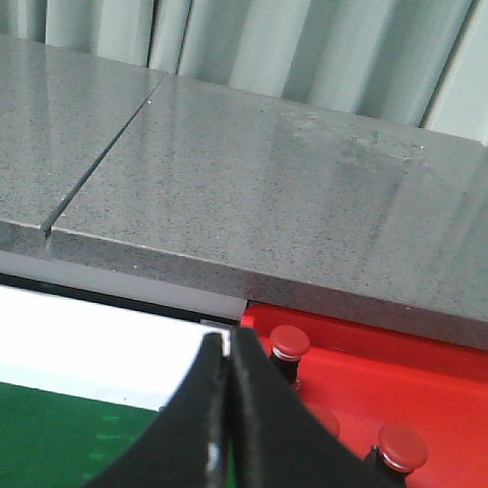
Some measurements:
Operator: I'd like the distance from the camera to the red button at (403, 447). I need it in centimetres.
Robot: 39.3
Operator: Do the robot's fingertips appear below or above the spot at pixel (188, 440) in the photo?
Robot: above
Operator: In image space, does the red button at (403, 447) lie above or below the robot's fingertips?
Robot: below
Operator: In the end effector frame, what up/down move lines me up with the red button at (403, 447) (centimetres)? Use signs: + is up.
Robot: -22.4
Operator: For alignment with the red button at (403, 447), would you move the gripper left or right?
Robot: right
